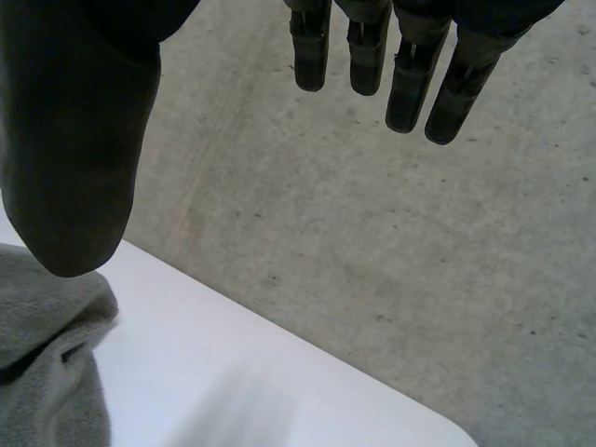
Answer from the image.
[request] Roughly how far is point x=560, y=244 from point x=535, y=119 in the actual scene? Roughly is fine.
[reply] It's about 204 mm.
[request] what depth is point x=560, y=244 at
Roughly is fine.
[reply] The depth is 586 mm.
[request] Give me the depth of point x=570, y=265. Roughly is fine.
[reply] The depth is 588 mm.
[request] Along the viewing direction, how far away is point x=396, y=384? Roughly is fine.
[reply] Around 663 mm.
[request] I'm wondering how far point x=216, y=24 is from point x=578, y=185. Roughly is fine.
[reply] Just about 653 mm.
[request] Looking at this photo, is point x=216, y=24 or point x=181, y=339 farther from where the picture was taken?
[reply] Point x=216, y=24 is the more distant one.
